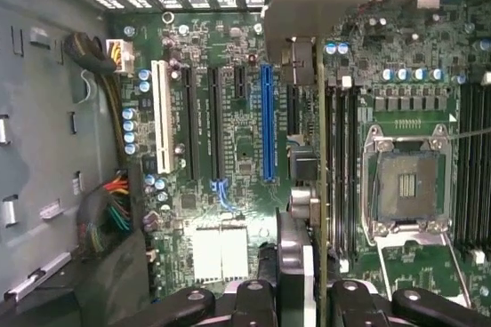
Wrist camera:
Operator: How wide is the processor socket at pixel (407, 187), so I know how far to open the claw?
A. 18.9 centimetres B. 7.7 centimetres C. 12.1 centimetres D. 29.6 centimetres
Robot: B. 7.7 centimetres
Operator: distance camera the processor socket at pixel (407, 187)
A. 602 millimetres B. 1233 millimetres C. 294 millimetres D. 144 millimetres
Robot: C. 294 millimetres
